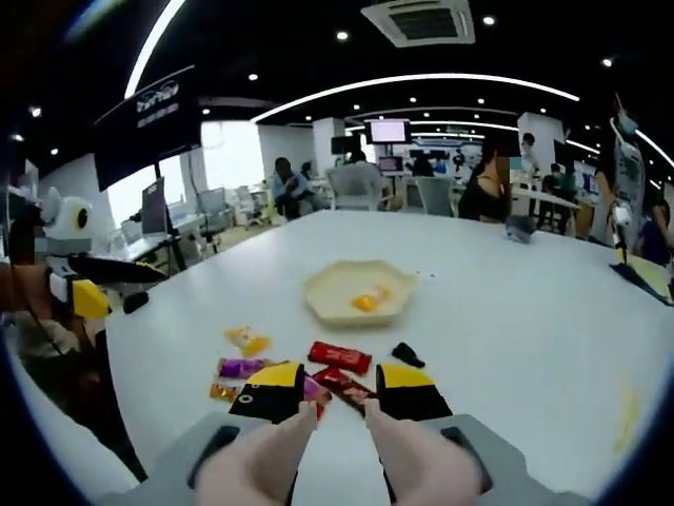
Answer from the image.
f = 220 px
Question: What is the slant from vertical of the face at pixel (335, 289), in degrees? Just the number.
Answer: 87

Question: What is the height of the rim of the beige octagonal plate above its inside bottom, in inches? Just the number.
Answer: 1.0

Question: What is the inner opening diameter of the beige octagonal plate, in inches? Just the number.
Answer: 7.7

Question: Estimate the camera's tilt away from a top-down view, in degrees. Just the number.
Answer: 68

